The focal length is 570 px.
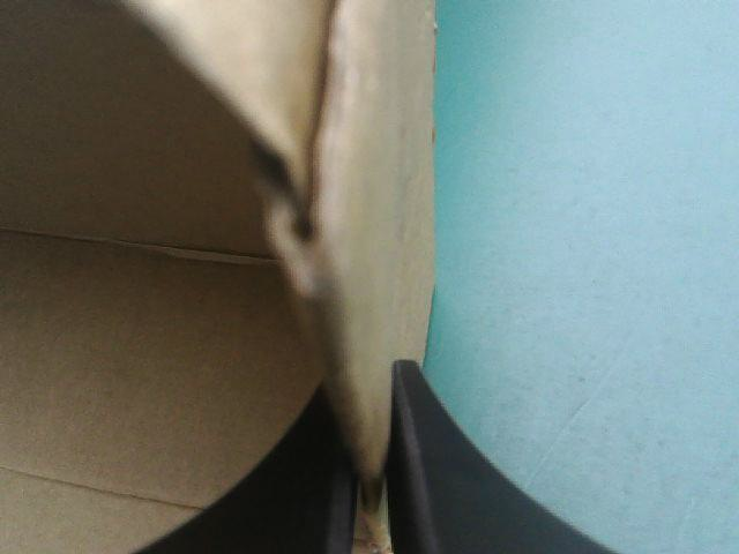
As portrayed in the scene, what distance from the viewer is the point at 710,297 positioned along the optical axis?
0.714 ft

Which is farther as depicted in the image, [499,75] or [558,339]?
[499,75]

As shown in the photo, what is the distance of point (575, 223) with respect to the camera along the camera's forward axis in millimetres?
240

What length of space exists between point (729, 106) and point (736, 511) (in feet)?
0.548

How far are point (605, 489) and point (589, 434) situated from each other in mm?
18

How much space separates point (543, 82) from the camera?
0.906 ft

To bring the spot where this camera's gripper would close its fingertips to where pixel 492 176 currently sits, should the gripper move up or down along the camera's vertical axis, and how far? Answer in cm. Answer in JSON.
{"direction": "up", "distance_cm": 6.6}

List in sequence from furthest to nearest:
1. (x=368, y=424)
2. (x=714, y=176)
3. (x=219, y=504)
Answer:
(x=714, y=176), (x=368, y=424), (x=219, y=504)

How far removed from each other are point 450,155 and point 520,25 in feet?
0.281

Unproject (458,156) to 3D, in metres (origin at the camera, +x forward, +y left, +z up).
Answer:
(0.265, -0.042, 0.044)

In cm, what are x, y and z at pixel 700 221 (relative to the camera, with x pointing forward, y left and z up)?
(23.2, -13.4, 1.2)

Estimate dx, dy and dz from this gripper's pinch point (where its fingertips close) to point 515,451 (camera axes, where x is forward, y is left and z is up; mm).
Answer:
(82, -51, -40)

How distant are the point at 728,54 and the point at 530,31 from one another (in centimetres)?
9.0

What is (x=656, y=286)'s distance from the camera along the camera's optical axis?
22.3cm

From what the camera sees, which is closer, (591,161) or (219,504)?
(219,504)

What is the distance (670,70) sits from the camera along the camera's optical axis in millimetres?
266

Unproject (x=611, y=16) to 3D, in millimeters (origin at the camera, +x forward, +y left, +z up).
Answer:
(287, -121, 116)

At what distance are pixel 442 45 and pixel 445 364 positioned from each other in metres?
0.169

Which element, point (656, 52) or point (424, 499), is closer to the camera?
point (424, 499)

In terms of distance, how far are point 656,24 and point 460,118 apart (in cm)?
10.6

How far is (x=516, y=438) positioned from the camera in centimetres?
20.7

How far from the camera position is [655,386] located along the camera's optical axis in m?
0.207

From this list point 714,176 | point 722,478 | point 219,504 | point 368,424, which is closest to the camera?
point 219,504

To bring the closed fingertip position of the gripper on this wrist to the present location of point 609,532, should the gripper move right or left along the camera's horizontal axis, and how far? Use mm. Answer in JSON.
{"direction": "right", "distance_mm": 78}

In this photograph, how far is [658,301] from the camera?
0.220 metres

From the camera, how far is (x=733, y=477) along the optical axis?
190 millimetres

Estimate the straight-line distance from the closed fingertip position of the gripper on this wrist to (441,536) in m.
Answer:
0.061
